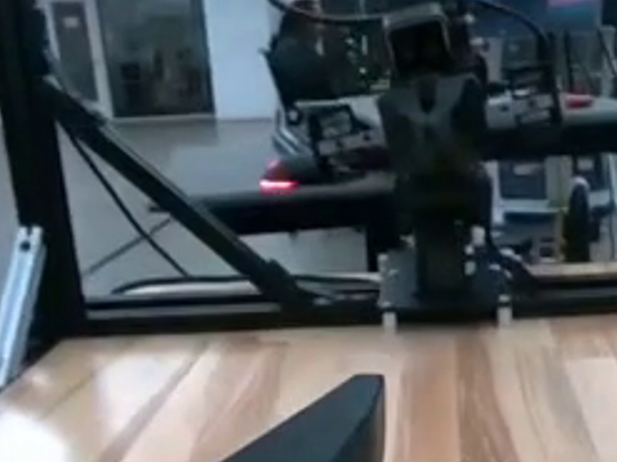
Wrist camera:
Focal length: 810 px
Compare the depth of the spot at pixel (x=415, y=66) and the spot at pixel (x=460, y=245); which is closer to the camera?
The spot at pixel (x=415, y=66)
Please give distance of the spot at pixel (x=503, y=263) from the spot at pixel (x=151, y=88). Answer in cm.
478.1 centimeters
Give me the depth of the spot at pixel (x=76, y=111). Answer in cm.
77.9 centimeters
